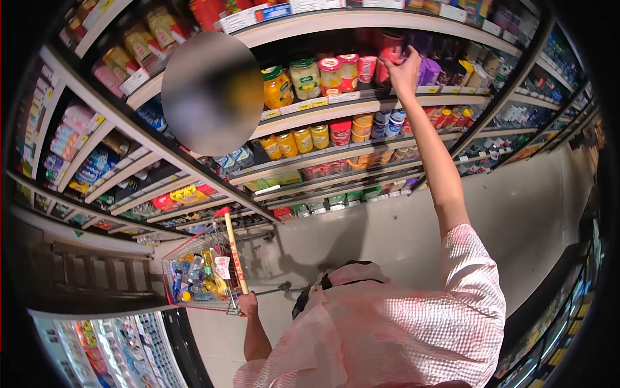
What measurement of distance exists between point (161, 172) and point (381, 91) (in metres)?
1.003

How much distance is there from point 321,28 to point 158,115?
1.802 feet

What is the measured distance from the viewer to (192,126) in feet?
1.751

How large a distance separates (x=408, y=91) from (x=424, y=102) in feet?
0.822

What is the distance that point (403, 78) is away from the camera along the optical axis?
0.371 m

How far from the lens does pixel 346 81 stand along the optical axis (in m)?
0.496

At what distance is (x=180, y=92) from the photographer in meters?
0.476

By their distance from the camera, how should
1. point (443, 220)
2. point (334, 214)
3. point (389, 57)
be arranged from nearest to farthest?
point (443, 220) → point (389, 57) → point (334, 214)

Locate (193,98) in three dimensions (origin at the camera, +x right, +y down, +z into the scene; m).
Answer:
(-0.363, -0.301, 0.489)

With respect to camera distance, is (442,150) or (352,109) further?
(352,109)

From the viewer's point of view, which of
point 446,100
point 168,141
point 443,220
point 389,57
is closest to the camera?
point 443,220

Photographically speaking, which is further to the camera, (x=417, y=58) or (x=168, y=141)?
(x=168, y=141)

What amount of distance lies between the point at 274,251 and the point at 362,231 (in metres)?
0.811

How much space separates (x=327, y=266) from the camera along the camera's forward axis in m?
1.680

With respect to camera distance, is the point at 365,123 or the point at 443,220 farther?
the point at 365,123

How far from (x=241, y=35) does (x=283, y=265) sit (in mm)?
1697

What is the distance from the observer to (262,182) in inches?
41.52

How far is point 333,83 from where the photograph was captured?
1.564 feet

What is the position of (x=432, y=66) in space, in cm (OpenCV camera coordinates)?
(38.2, -40.0, 43.5)

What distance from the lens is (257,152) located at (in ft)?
2.945

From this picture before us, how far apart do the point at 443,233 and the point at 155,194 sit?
114.0cm

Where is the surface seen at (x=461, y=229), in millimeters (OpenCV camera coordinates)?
(275, 65, 280)

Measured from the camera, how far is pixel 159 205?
1.007 meters
